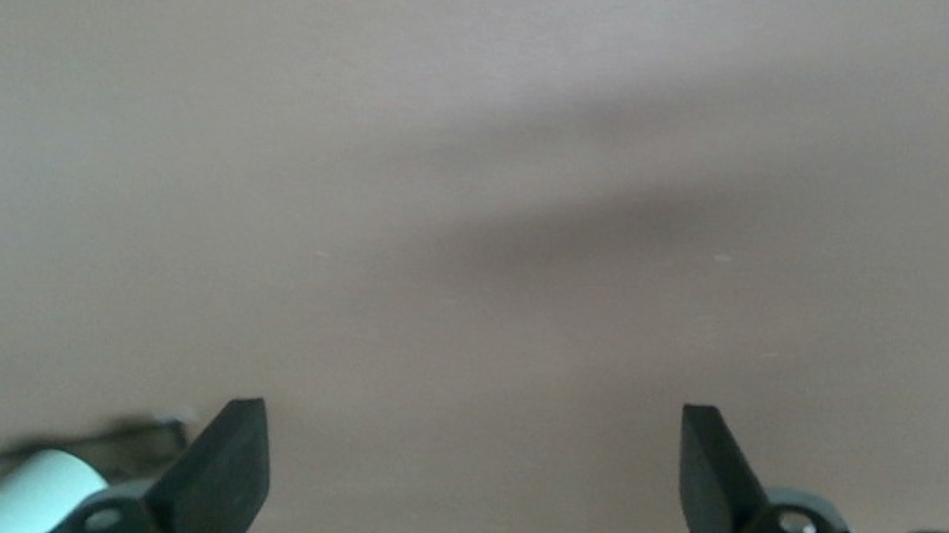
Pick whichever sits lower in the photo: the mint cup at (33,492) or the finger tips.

the mint cup at (33,492)

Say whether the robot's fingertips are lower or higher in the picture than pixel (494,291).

lower

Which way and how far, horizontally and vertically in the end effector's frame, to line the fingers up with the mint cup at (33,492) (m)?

left 0.296 m, down 0.176 m

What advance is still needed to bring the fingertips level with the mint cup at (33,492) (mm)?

~256 mm

